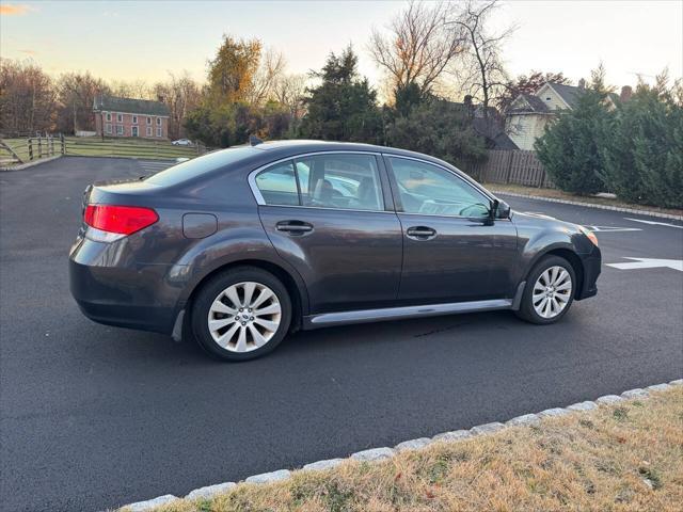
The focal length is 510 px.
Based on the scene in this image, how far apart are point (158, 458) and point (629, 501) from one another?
94.0 inches

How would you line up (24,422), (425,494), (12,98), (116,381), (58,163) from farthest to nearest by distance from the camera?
(12,98) → (58,163) → (116,381) → (24,422) → (425,494)

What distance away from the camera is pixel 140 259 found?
3525mm

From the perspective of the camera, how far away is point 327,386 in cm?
369

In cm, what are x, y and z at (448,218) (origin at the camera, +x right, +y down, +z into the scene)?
(95, -34, 455)

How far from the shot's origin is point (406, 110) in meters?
29.7

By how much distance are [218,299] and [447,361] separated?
6.34ft

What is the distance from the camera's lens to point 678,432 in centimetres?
312

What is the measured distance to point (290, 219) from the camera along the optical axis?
153 inches

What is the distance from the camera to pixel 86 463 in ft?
8.79

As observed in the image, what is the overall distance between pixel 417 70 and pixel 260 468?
39.4 metres

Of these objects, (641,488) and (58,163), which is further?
(58,163)

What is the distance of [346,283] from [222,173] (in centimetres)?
129

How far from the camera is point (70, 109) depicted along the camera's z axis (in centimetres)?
7581

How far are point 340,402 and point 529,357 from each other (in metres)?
1.87

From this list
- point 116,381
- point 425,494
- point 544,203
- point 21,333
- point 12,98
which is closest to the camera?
point 425,494

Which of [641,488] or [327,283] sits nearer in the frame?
[641,488]

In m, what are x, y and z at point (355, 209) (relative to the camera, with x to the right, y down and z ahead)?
(0.12, -0.38, 4.17)

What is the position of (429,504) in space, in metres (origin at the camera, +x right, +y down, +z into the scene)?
(0.41, 1.15, 2.38)

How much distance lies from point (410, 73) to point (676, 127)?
2634 centimetres

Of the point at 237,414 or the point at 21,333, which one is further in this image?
the point at 21,333

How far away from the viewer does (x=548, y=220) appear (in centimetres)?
516

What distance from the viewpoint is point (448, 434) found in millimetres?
3047
